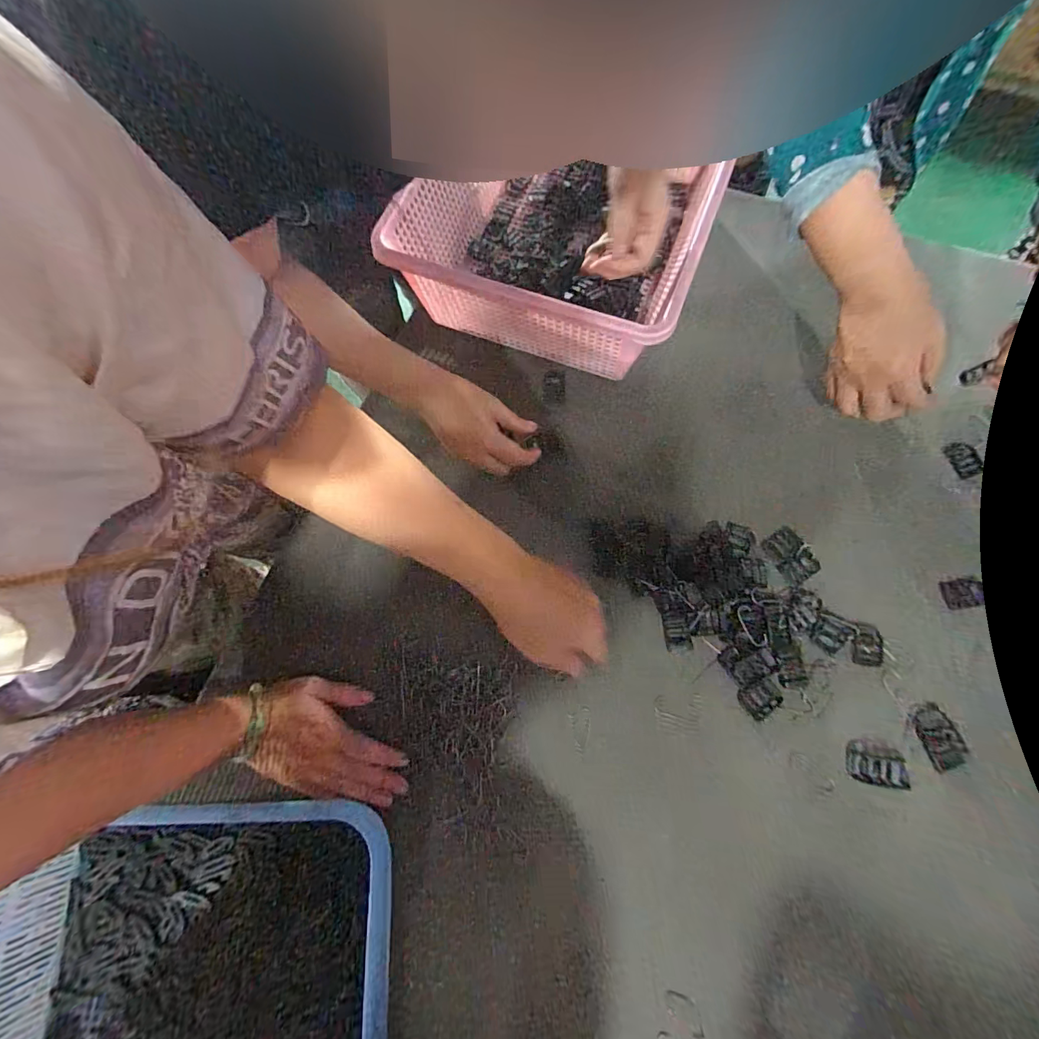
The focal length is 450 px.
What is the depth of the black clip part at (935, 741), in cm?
41.4
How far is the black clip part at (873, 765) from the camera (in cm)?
41.1
